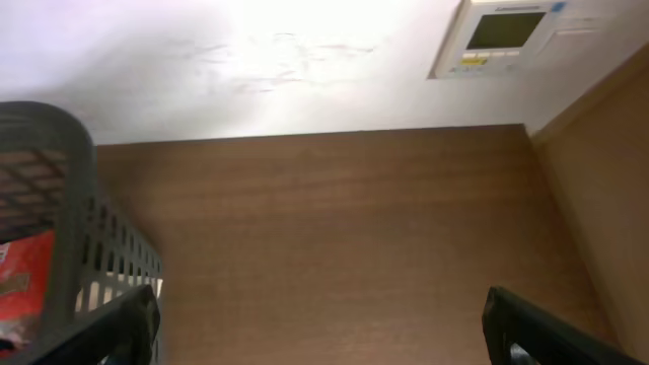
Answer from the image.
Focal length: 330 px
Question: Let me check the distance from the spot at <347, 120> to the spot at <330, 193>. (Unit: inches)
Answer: ~5.3 inches

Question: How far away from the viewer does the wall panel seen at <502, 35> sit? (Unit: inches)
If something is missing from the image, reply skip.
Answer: ~16.4 inches

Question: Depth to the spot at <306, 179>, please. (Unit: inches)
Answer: ~21.9 inches

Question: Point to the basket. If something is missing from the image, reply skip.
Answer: <66, 202>

